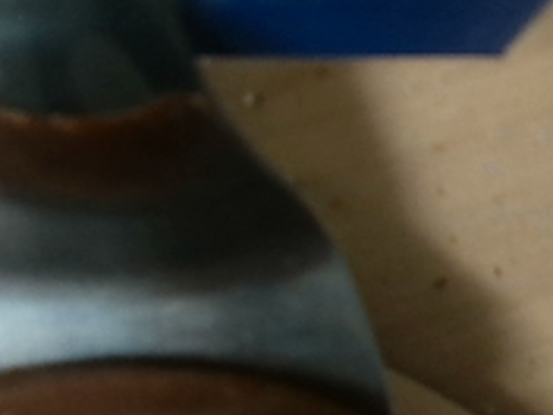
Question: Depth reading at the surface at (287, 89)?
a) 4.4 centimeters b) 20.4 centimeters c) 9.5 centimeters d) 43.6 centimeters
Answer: c

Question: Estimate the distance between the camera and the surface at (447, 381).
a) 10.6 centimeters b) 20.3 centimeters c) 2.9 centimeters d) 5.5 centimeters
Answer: a

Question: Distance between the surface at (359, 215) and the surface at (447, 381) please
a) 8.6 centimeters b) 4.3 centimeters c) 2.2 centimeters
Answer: c

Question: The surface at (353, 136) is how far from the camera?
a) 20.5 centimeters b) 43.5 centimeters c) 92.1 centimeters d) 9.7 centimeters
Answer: d

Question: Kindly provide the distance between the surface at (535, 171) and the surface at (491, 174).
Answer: 0.5 centimeters

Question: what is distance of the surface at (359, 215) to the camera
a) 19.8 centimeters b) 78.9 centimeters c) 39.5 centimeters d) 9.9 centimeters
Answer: d

